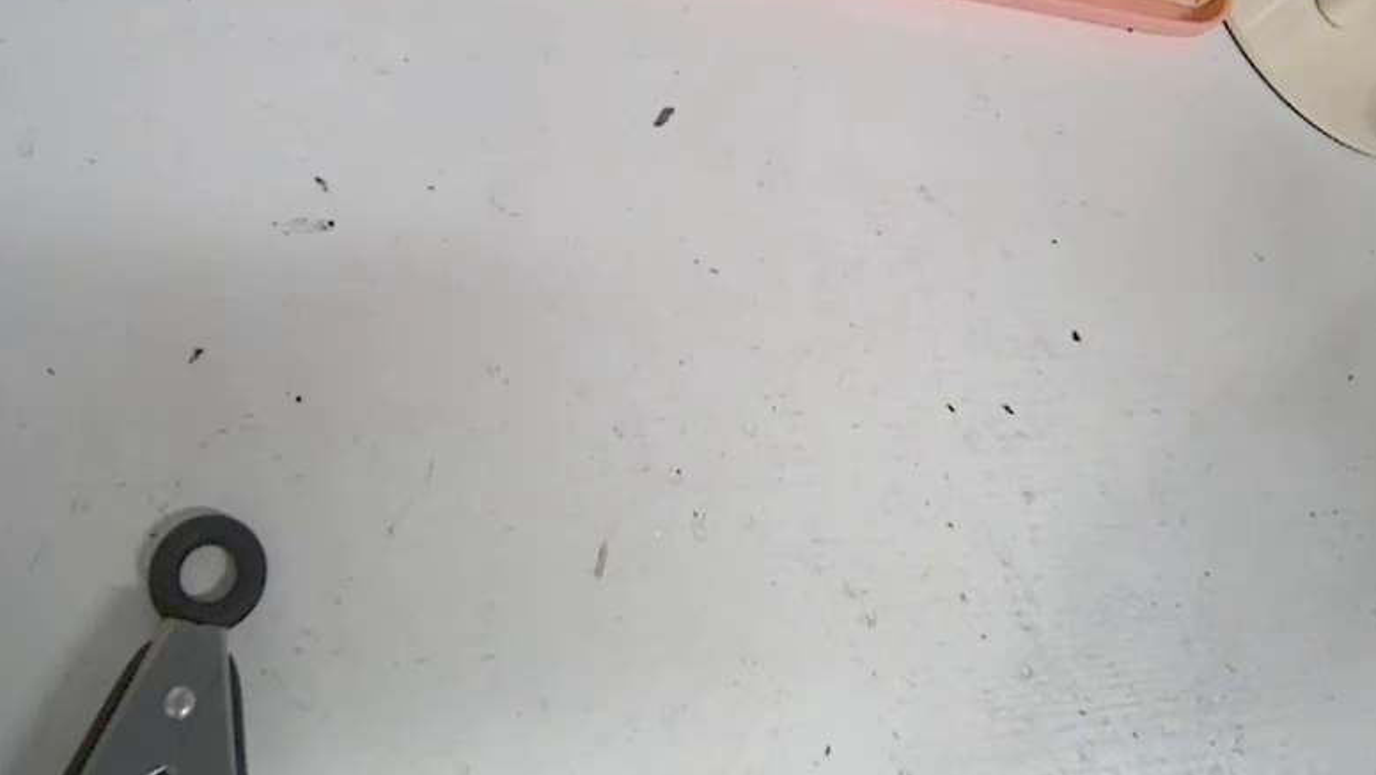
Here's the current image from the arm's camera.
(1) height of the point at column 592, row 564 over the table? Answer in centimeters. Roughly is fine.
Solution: 0 centimetres.
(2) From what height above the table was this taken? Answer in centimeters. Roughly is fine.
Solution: 28 centimetres.
